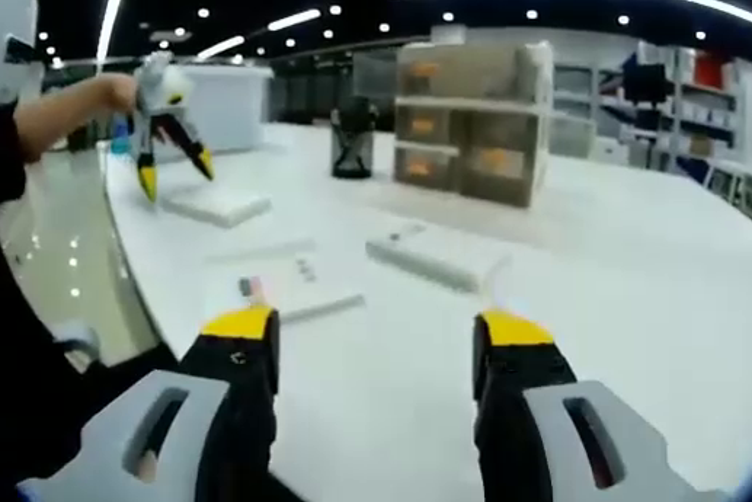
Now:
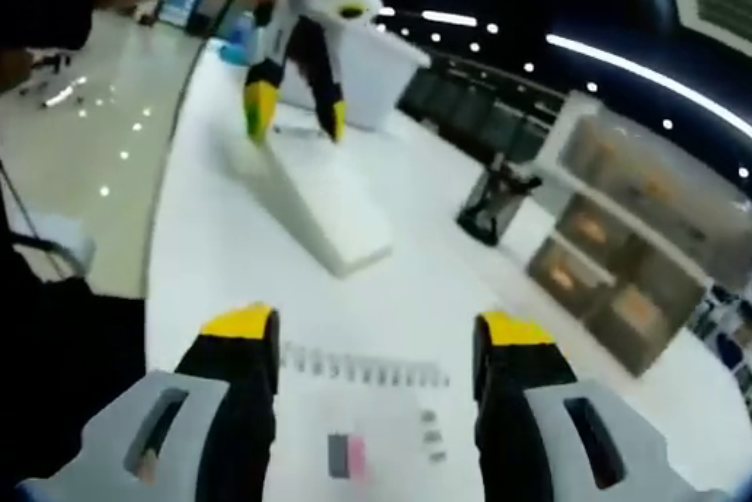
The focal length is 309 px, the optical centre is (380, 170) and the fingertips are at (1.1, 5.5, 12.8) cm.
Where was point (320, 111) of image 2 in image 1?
[195, 162]
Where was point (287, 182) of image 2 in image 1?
[198, 212]
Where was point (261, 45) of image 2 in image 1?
[134, 147]
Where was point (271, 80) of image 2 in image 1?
[148, 164]
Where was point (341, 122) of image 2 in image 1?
[210, 165]
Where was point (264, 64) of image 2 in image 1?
[141, 157]
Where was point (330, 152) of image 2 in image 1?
[213, 188]
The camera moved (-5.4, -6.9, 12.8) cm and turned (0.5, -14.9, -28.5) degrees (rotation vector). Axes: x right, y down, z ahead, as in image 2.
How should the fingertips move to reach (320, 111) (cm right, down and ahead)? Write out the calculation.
In image 1: (195, 162)
Lens distortion: too large to triangulate
Depth by eye ≈ 32.7 cm
Right of the camera ≈ -6.5 cm
Down from the camera ≈ -6.4 cm
Offset = (right, down, depth) - fingertips = (-6.5, -6.4, 32.7) - (1.1, 5.5, 12.8) = (-7.6, -11.9, 19.9) cm
Between the fingers? no
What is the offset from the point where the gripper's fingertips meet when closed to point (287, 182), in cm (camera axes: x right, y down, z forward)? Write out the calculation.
In image 1: (198, 212)
Lens distortion: too large to triangulate
Depth by eye ≈ 23.2 cm
Right of the camera ≈ -7.2 cm
Down from the camera ≈ 0.9 cm
Offset = (right, down, depth) - fingertips = (-7.2, 0.9, 23.2) - (1.1, 5.5, 12.8) = (-8.3, -4.6, 10.4) cm
Between the fingers? no
